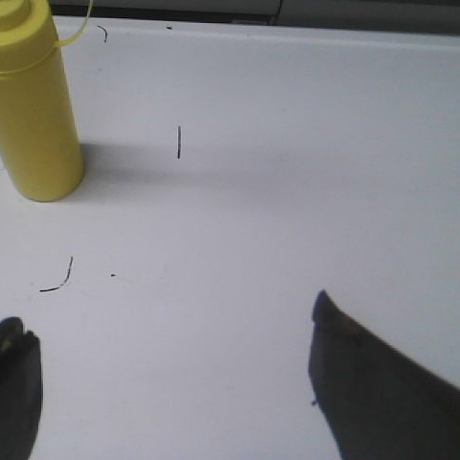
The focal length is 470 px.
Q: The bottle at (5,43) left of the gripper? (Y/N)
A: Y
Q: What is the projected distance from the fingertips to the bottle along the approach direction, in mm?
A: ~182 mm
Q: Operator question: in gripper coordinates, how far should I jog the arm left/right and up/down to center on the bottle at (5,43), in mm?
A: left 92 mm and up 69 mm
